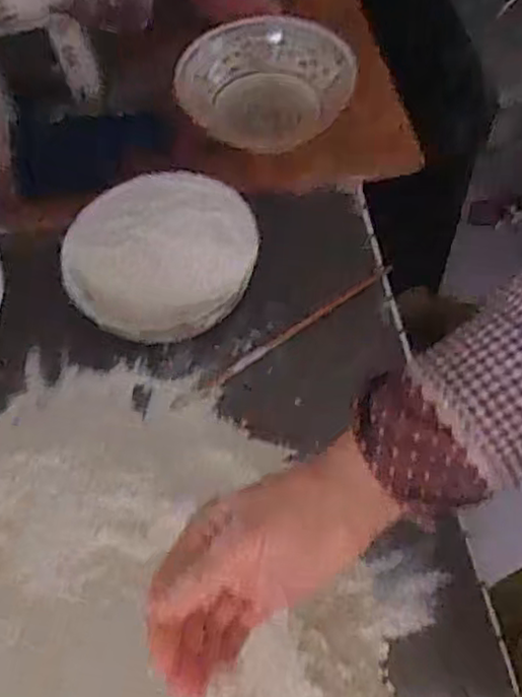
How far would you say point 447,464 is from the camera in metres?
0.38

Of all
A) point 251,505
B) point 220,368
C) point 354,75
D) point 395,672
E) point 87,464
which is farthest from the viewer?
point 354,75

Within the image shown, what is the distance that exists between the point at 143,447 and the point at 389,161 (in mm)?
437

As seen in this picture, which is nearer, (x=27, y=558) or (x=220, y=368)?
(x=27, y=558)

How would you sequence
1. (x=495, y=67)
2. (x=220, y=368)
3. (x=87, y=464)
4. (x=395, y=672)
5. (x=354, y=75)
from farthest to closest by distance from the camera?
(x=495, y=67)
(x=354, y=75)
(x=220, y=368)
(x=87, y=464)
(x=395, y=672)

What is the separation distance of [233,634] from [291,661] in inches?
3.86

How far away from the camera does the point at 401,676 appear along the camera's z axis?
534mm

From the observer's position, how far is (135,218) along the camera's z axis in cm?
66.9

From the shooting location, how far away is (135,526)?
0.56m

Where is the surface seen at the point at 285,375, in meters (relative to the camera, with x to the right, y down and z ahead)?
(0.023, 0.027, 0.677)

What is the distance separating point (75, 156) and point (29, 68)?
11.6 centimetres

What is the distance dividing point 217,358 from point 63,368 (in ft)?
0.50

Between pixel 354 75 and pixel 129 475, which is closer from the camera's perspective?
pixel 129 475

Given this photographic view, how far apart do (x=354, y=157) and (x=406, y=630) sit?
50.8 centimetres

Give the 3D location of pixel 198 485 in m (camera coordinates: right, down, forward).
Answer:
(-0.053, 0.115, 0.582)

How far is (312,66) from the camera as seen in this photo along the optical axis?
2.704 feet

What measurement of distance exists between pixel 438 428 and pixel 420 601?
0.24 meters

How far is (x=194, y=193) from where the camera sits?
699 millimetres

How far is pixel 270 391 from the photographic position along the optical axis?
665 mm

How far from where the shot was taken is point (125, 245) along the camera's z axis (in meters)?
0.67

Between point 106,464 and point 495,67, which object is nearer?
point 106,464

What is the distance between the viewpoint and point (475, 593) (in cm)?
56.2

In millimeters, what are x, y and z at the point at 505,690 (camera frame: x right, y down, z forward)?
(183, 256, 523)
